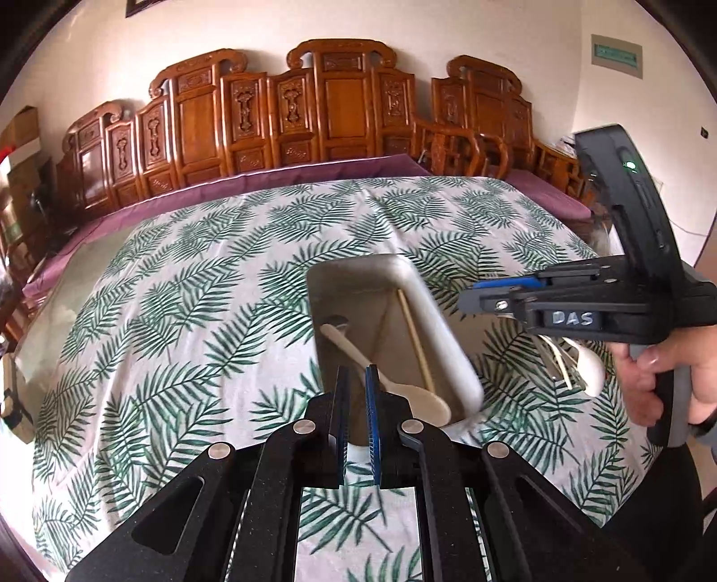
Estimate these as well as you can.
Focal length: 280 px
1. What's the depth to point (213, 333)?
300 mm from the camera.
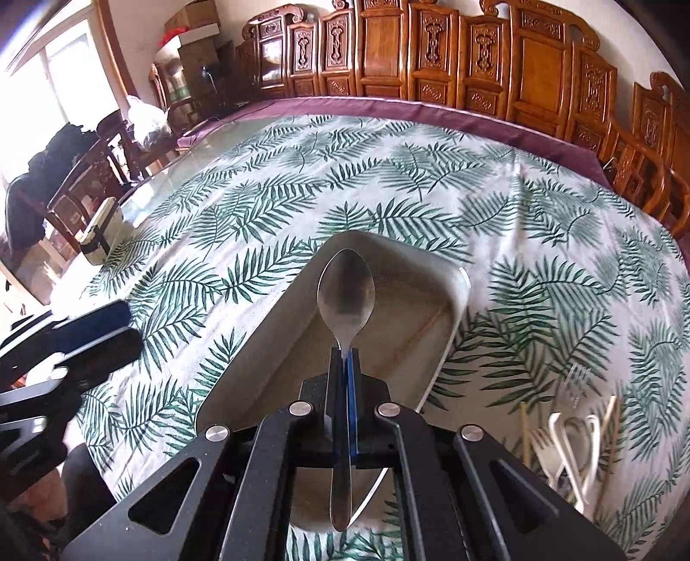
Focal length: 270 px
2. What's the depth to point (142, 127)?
1081 mm from the camera.
